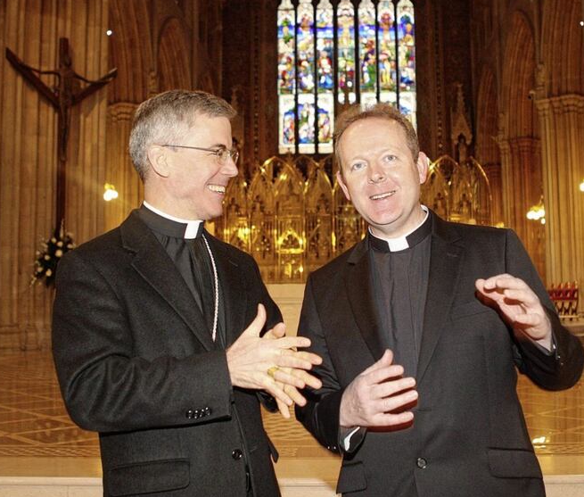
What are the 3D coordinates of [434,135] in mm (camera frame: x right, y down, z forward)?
(4456, -3537, 21967)

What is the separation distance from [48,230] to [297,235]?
444 cm

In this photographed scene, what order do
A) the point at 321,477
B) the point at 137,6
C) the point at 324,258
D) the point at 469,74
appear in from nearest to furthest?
the point at 321,477 < the point at 324,258 < the point at 137,6 < the point at 469,74

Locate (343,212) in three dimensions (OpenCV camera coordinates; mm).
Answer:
(942, -650, 12866)

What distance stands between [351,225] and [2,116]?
6.14m

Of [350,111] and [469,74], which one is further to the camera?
[469,74]

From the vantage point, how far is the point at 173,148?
1873mm

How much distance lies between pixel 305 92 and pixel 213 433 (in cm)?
2186

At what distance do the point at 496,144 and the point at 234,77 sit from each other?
8.54 m

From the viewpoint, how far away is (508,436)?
169 centimetres

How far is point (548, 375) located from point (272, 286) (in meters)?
6.47

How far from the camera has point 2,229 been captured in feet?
31.0

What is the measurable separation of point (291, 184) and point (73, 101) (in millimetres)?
4201

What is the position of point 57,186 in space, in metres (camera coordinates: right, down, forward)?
(-3.17, -0.83, 9.61)

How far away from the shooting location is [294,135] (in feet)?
74.4

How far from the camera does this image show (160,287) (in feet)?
5.73

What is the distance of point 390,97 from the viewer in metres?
22.7

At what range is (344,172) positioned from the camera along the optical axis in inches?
75.4

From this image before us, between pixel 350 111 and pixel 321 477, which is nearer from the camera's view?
pixel 350 111

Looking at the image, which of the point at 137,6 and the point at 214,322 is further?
the point at 137,6

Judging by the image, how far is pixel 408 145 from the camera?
6.20 feet

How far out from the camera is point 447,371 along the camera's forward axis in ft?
5.58

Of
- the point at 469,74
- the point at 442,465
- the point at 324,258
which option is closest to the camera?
the point at 442,465
